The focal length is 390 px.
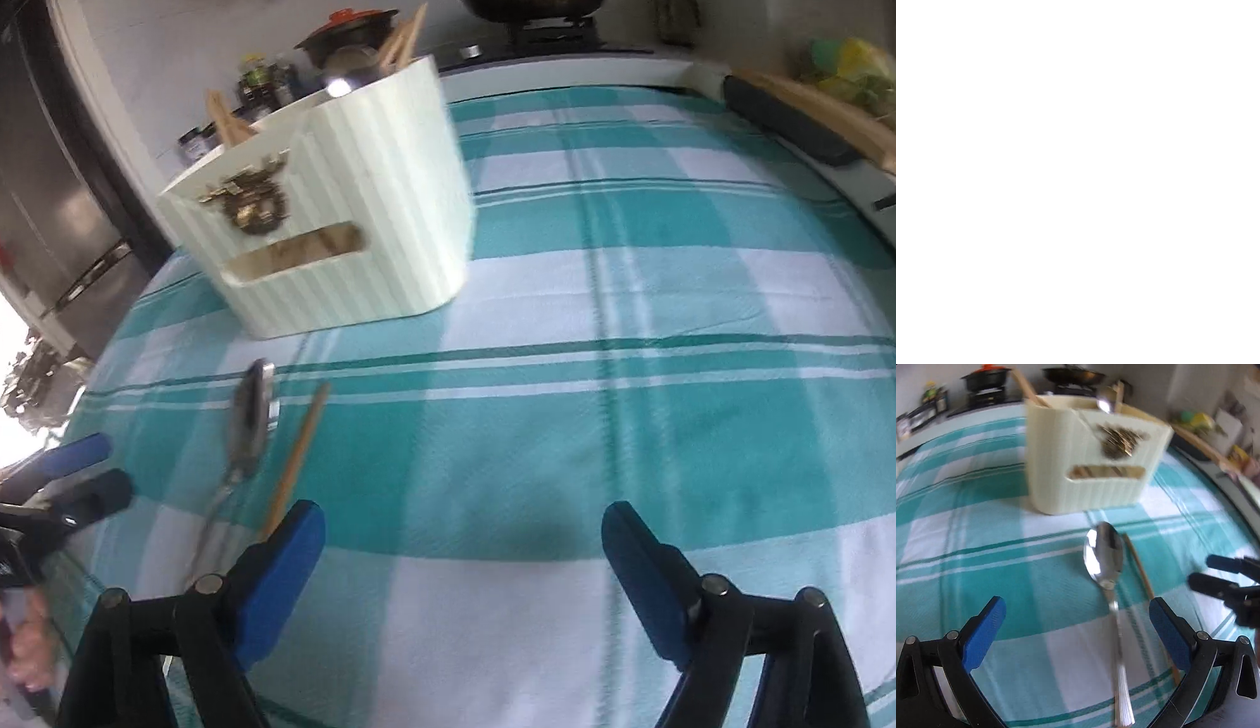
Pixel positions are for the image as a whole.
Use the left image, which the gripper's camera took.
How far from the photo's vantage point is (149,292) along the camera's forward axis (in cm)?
44.1

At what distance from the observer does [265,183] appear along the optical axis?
5.92 inches

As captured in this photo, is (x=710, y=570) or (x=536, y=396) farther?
(x=536, y=396)

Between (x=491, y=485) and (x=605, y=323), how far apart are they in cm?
9.4

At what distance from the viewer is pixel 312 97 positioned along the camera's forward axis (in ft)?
0.708

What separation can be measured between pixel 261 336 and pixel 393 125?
166 mm

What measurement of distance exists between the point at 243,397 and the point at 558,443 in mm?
157

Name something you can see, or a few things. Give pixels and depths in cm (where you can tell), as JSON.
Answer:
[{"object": "wooden board", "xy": [849, 121]}, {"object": "spoon", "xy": [251, 424], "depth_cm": 17.7}, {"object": "black roll", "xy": [785, 121]}]

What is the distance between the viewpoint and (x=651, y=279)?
186 mm

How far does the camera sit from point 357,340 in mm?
216

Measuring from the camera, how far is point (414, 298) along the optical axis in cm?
20.4

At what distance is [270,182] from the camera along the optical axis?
0.150 m

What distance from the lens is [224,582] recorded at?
64 millimetres

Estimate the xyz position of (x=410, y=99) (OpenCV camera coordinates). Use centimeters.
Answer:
(-1.8, -12.1, 14.8)

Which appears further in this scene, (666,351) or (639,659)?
(666,351)

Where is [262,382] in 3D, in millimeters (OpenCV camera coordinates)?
(-95, 8, 183)

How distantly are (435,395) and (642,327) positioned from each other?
102mm

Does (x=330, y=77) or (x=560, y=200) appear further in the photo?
(x=560, y=200)
